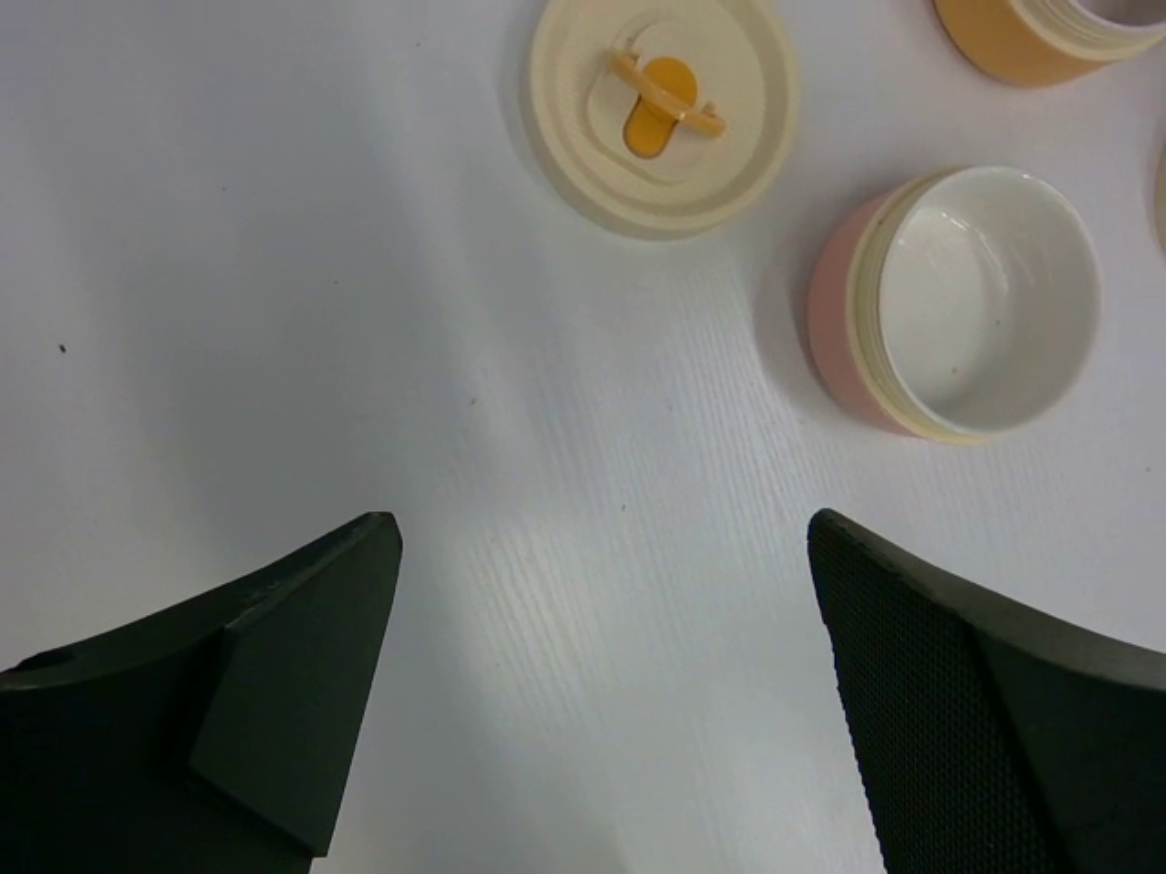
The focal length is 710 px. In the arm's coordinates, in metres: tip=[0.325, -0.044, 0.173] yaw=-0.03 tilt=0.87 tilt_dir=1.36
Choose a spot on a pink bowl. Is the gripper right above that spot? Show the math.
Pink bowl: pixel (835, 359)
Going straight down, the gripper lands at: (523, 475)
Offset right in the image: about 0.133 m
Offset up in the image: about 0.049 m
Image right, in the arm's axes = (cos(yaw), sin(yaw)) = (cos(-0.03), sin(-0.03)) = (1.000, -0.030)
Image up, in the arm's axes = (-sin(yaw), cos(yaw)) = (0.030, 1.000)
Move = offset right * image right + offset up * image up = 0.133 * (1.000, -0.030) + 0.049 * (0.030, 1.000) = (0.134, 0.045) m
Goal = tip + move = (0.325, -0.044) + (0.134, 0.045) = (0.459, 0.001) m
Distance to move = sqrt(0.134^2 + 0.045^2) = 0.141 m
Lined up (within 0.02 m)? 0.141 >= 0.02, so no
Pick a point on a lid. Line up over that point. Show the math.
Lid: pixel (662, 104)
Going straight down, the gripper lands at: (523, 475)
Offset right in the image: about 0.049 m
Offset up in the image: about 0.141 m
Image right, in the arm's axes = (cos(yaw), sin(yaw)) = (cos(-0.03), sin(-0.03)) = (1.000, -0.030)
Image up, in the arm's axes = (-sin(yaw), cos(yaw)) = (0.030, 1.000)
Move = offset right * image right + offset up * image up = 0.049 * (1.000, -0.030) + 0.141 * (0.030, 1.000) = (0.053, 0.140) m
Goal = tip + move = (0.325, -0.044) + (0.053, 0.140) = (0.378, 0.096) m
Distance to move = sqrt(0.053^2 + 0.140^2) = 0.150 m
Lined up to begin with (within 0.02 m)? 0.150 >= 0.02, so no
